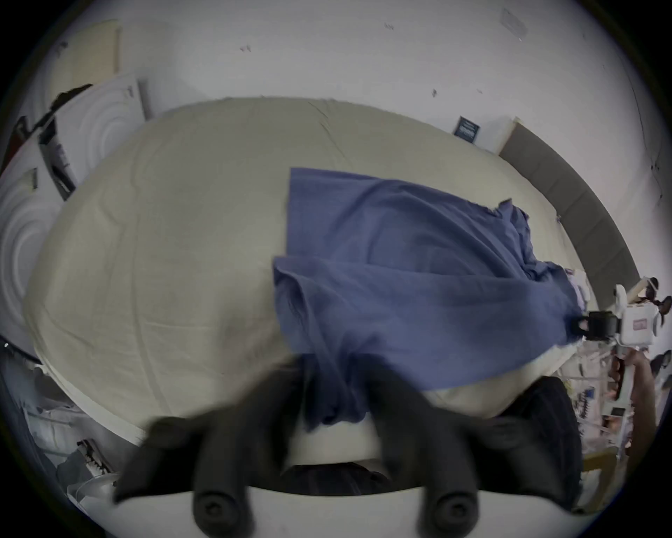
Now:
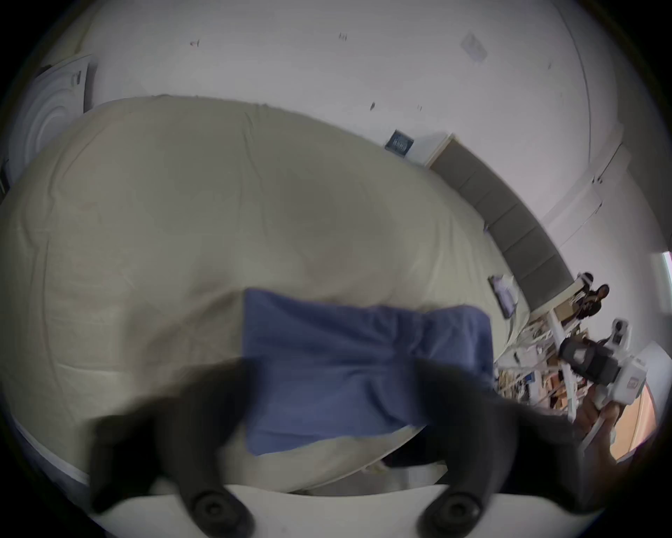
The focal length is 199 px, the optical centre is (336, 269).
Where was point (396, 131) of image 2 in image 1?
[461, 118]
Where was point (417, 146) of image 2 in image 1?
[483, 132]
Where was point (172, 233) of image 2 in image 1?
[276, 207]
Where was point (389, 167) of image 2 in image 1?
[461, 154]
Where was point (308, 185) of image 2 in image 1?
[392, 169]
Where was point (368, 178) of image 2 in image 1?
[444, 164]
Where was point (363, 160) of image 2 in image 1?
[436, 147]
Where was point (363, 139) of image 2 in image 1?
[431, 127]
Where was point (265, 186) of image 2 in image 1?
[355, 169]
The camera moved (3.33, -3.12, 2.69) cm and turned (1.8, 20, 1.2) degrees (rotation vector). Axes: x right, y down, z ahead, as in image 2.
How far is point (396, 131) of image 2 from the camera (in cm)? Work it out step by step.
Same point in image 1: (461, 118)
Lens distortion: too large to triangulate
Depth by eye ~ 101.7 cm
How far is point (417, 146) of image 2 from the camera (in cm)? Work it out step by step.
Same point in image 1: (483, 132)
Lens distortion: too large to triangulate
Depth by eye ~ 112.9 cm
